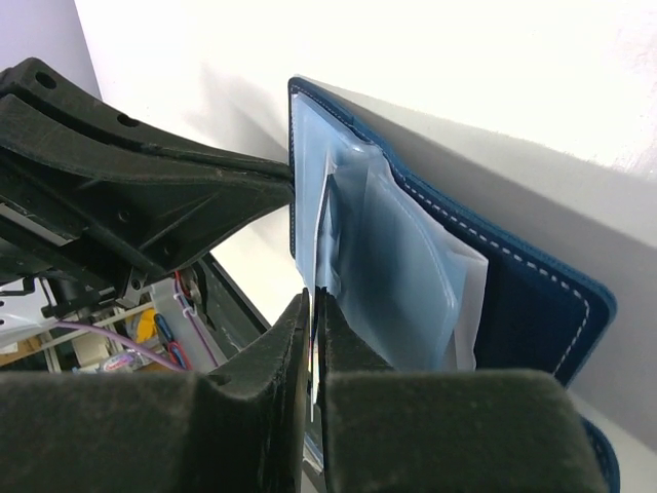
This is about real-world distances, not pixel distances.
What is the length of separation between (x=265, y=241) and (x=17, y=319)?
31.3 cm

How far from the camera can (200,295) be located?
460 millimetres

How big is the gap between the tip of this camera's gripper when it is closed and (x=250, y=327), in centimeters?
24.4

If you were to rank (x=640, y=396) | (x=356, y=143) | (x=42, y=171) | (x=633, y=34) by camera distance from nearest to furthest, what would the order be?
(x=633, y=34), (x=640, y=396), (x=356, y=143), (x=42, y=171)

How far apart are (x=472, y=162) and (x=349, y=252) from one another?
0.06m

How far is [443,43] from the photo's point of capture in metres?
0.12

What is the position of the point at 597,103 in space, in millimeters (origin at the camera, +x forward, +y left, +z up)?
(90, -60, 33)

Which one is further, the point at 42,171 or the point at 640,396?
the point at 42,171

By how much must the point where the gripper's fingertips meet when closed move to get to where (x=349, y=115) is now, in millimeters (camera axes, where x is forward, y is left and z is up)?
(2, -13, 70)

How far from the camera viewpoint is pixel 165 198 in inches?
7.41

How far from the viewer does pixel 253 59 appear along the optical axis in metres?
0.20

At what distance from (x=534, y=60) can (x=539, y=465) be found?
9.9 cm

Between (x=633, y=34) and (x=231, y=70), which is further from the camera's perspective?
(x=231, y=70)

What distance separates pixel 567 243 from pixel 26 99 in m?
0.20

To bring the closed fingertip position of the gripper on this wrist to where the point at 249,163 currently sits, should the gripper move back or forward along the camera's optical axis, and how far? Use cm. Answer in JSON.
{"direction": "forward", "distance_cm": 4.3}

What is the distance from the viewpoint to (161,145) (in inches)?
7.07

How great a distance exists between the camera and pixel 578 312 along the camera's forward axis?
0.10 m

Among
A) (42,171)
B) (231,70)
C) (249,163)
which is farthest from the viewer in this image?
(231,70)

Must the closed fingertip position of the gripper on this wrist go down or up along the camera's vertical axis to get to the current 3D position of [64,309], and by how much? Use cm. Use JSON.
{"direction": "down", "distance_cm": 4.5}

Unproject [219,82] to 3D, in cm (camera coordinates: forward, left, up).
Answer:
(24.7, 6.9, 10.2)

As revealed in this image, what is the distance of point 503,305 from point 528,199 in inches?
1.26

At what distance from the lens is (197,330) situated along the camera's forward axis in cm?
56.9

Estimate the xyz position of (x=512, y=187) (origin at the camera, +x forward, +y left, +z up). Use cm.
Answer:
(11.4, -5.2, 1.7)

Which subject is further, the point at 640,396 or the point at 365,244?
the point at 365,244

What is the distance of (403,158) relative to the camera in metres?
0.14

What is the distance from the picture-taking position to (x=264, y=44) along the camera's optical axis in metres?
0.19

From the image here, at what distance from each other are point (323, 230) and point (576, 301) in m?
0.08
